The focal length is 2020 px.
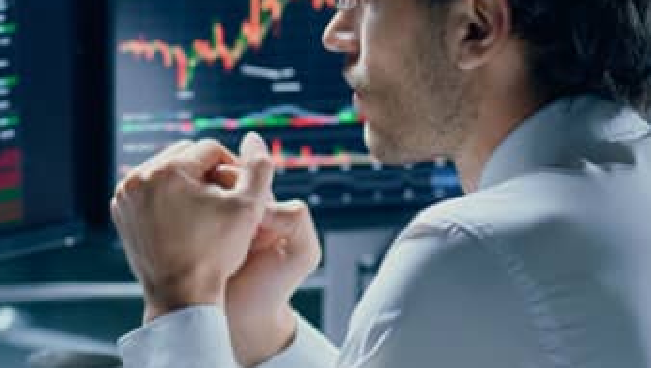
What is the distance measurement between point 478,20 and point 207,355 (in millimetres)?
292

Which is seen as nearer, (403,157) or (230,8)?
(403,157)

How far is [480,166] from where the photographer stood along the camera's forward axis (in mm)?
1331

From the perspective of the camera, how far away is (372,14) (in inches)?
52.7

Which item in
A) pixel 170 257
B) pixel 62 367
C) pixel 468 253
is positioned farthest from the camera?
pixel 62 367

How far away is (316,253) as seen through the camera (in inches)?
62.0

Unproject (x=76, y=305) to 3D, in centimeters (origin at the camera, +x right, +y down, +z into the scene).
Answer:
(-28, 14, 227)

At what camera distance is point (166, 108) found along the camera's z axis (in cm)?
195

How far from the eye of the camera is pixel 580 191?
4.05ft

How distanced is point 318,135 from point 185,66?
0.15 m

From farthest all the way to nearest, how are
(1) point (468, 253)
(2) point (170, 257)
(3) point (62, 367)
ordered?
(3) point (62, 367) > (2) point (170, 257) > (1) point (468, 253)

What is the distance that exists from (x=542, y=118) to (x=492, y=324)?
0.60 feet

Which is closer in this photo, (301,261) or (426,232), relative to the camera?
(426,232)

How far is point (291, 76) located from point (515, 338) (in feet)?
2.84

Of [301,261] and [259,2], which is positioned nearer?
[301,261]

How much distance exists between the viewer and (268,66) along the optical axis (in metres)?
1.99

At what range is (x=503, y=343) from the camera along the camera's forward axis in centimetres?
116

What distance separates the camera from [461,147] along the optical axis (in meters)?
1.34

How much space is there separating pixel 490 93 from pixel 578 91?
56mm

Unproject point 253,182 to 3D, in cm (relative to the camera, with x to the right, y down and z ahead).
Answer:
(-5, 0, 145)

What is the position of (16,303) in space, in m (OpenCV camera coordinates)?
(-0.35, 0.14, 2.26)

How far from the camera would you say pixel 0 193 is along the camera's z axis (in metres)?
1.86

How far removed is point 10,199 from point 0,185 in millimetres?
20
